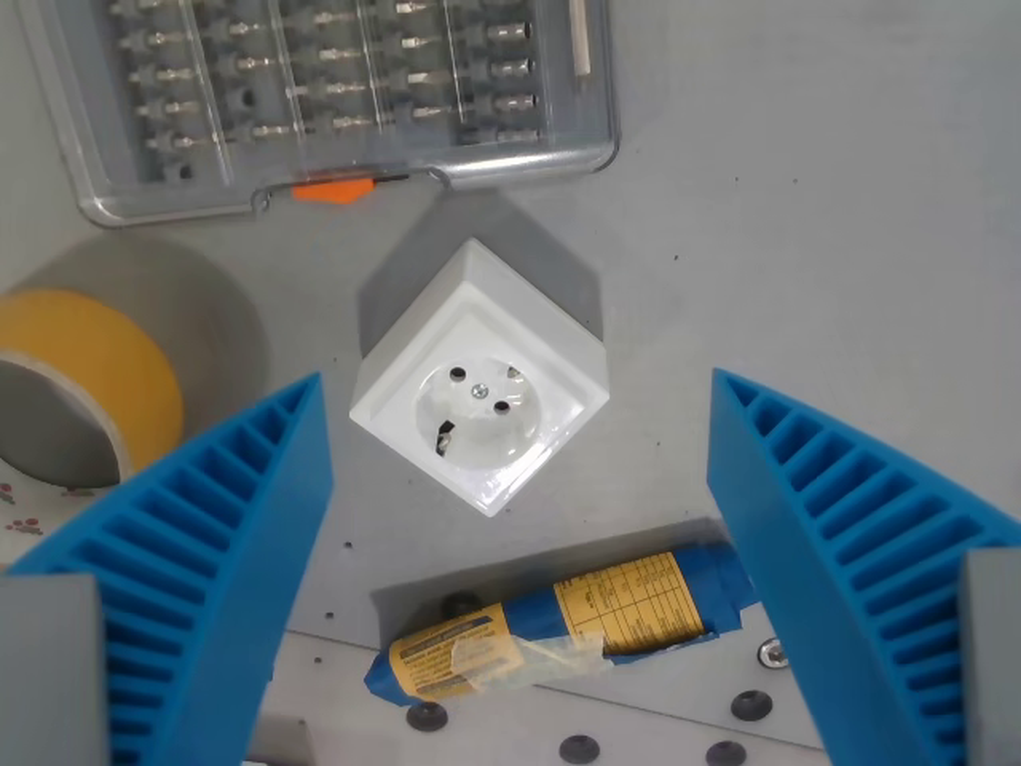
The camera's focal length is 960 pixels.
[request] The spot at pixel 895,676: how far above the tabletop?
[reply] about 25.0 cm
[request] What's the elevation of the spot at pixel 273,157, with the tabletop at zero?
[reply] about 1.7 cm
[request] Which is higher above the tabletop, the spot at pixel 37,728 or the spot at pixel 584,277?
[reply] the spot at pixel 37,728
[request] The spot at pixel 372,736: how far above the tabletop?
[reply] about 0.0 cm
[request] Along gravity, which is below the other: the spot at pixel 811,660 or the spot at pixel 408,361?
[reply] the spot at pixel 408,361
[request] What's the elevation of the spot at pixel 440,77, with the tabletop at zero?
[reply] about 1.7 cm
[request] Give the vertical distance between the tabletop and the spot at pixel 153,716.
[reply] about 25.3 cm
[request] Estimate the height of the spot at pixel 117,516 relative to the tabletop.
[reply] about 23.3 cm
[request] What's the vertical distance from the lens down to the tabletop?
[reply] about 32.2 cm
